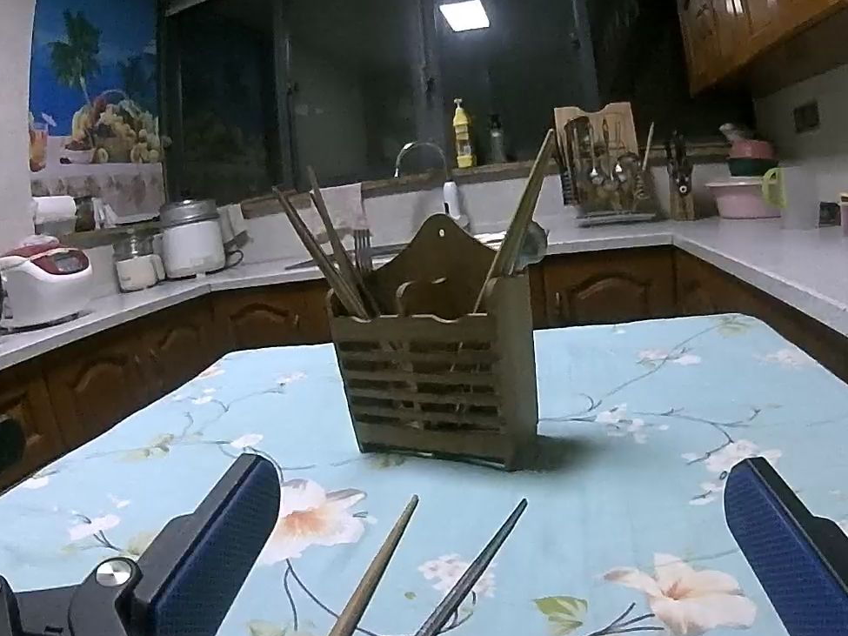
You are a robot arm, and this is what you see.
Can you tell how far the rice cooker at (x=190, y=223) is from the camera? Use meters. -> Approx. 1.786m.
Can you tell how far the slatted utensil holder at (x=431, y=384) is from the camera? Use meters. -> Approx. 0.389m.
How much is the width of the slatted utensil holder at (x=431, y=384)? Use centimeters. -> Approx. 15.7cm.
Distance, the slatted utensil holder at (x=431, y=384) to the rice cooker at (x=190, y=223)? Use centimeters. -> Approx. 183.0cm.
